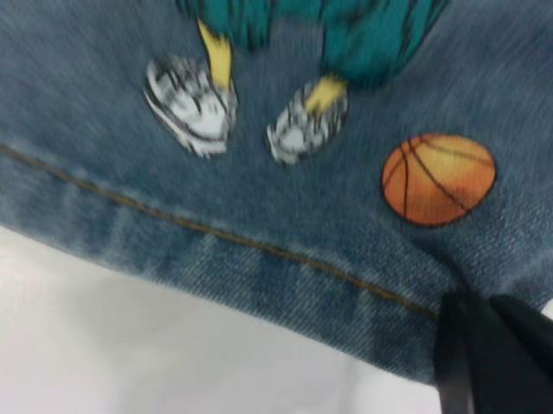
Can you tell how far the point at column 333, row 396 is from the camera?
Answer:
About 0.184 metres
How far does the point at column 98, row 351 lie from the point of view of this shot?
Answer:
About 0.168 metres
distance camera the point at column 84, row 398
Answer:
About 0.172 metres
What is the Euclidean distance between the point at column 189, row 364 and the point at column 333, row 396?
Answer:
About 0.051 metres
